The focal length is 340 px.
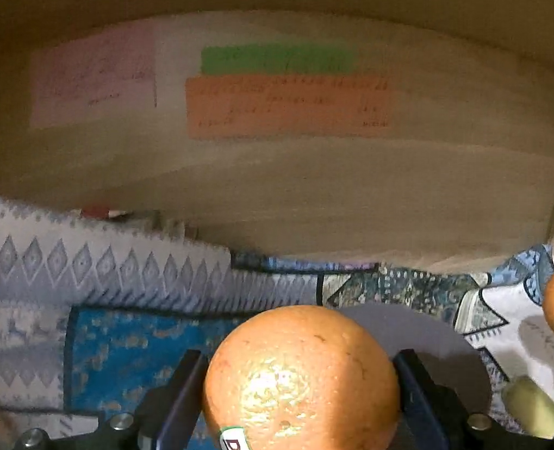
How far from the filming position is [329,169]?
346 millimetres

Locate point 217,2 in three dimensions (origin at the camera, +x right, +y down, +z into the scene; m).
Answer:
(-0.056, -0.202, 0.251)

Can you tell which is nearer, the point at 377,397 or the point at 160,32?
the point at 377,397

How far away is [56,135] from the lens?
0.945 ft

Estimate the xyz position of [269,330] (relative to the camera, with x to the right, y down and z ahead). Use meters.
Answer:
(-0.002, 0.030, 0.093)

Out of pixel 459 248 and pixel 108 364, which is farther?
pixel 459 248

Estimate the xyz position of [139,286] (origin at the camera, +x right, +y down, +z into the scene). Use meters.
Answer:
(-0.099, 0.041, 0.224)

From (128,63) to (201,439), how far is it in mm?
341

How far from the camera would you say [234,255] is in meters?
0.31

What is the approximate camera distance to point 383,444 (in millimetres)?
79

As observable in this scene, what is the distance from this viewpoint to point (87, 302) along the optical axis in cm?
20.0

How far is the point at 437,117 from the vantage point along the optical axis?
0.33 metres

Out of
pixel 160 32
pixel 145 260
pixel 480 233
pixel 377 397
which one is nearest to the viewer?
pixel 377 397

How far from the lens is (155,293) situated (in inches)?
9.24

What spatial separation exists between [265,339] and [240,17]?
0.966ft

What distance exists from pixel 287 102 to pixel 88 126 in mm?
201

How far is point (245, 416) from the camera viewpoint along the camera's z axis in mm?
79

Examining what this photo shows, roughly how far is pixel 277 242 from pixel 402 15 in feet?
0.92

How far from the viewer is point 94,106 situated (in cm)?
28.5

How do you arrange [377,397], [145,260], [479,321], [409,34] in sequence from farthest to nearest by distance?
[479,321], [409,34], [145,260], [377,397]

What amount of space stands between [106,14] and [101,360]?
30.2 cm

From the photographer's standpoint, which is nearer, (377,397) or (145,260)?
(377,397)

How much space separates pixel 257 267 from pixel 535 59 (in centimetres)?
43.3
